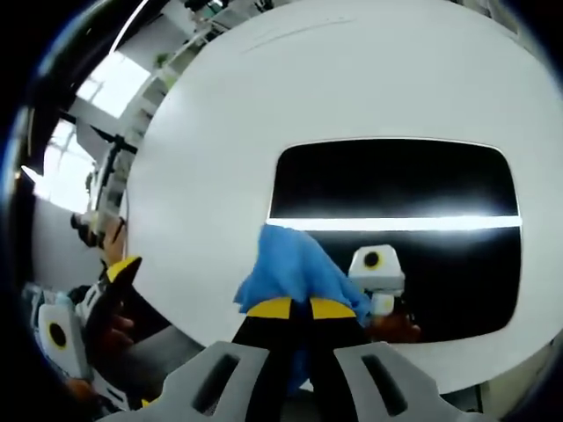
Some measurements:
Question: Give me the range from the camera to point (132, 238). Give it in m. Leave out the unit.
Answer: 0.32

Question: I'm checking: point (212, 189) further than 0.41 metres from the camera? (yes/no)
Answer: no

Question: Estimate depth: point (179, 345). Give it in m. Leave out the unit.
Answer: 0.17

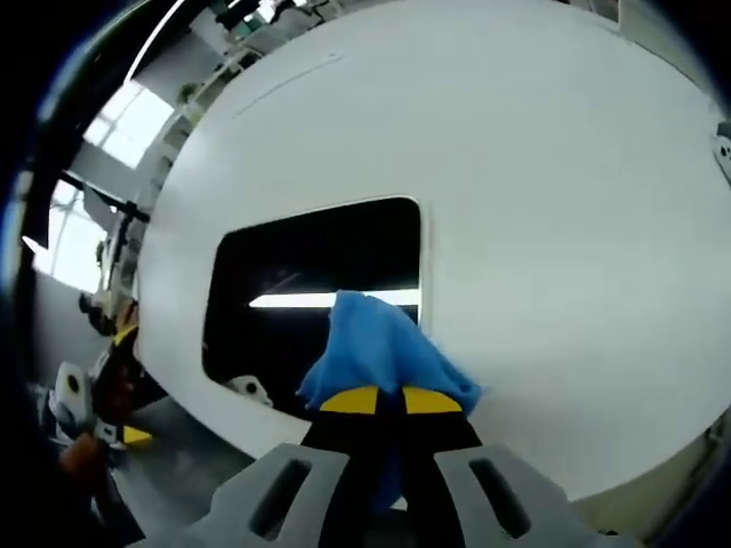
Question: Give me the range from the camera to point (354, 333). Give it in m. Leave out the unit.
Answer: 0.12

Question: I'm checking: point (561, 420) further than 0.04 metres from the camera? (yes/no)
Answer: yes

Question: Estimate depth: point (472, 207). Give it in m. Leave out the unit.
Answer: 0.15

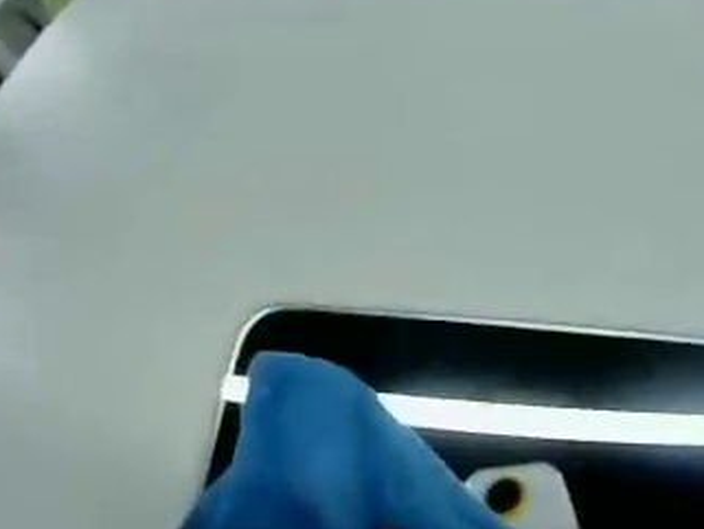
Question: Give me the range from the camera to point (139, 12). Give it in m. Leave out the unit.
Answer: 0.43

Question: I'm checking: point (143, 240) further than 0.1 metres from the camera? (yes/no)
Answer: yes

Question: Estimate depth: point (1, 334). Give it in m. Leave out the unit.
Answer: 0.24

